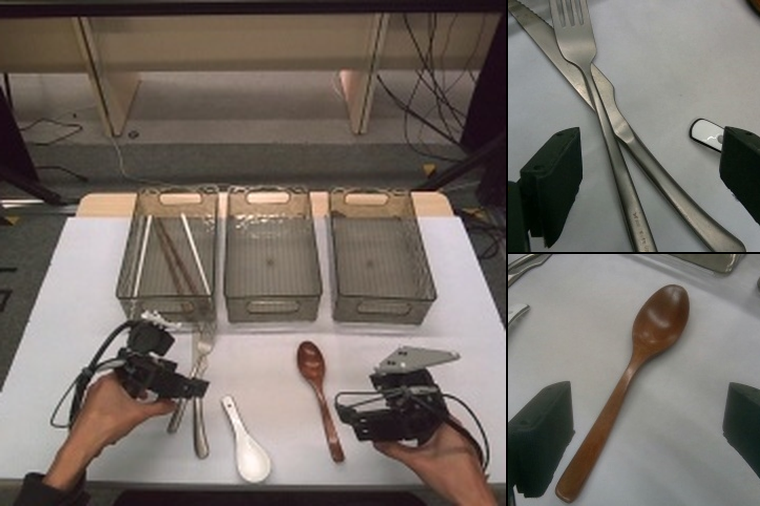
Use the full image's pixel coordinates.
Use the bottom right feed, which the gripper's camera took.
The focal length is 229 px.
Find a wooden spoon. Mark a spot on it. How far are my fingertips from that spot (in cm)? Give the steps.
Where the fingertips would meet: pixel (645, 393), depth ≈ 11.2 cm
Wooden spoon: pixel (636, 353), depth ≈ 17.7 cm
Ahead = object depth - fingertip depth = 17.7 - 11.2 = 6.5 cm
Right of the fingertips ≈ -0.2 cm
Down from the fingertips ≈ -2.7 cm
Distance = √(ahead² + right² + down²) = √(6.5² + (-0.2)² + (-2.7)²) = 7.0 cm
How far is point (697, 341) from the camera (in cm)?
18.8
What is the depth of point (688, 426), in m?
0.159
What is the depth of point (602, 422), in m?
0.161
